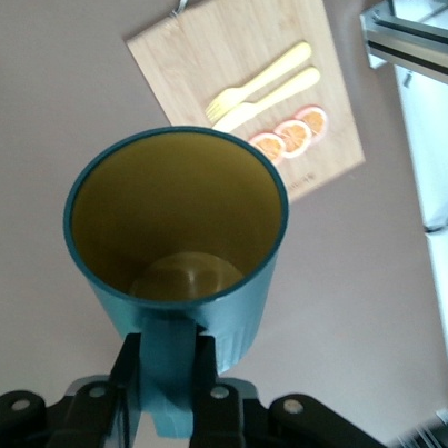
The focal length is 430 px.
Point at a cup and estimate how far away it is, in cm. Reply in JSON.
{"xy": [176, 215], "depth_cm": 21.6}
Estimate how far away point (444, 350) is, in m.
1.100
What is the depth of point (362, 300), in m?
0.900
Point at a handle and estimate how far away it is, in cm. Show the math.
Pixel: (295, 58)
Edges: (248, 91), (310, 45)
Apparent span = sqrt((310 - 248)^2 + (91 - 45)^2) = 77 px
Actual span: about 9.7 cm
Distance = focal length * actual span / apparent span = 430 * 9.7 / 77 = 54.2 cm
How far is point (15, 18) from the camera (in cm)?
47.1
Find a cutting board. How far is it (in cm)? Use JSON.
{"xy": [210, 48], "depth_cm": 52.8}
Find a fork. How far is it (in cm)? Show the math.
Pixel: (230, 97)
Edges: (207, 114), (310, 44)
Apparent span = sqrt((310 - 207)^2 + (114 - 44)^2) = 125 px
Actual span: about 15.9 cm
Distance = focal length * actual span / apparent span = 430 * 15.9 / 125 = 54.7 cm
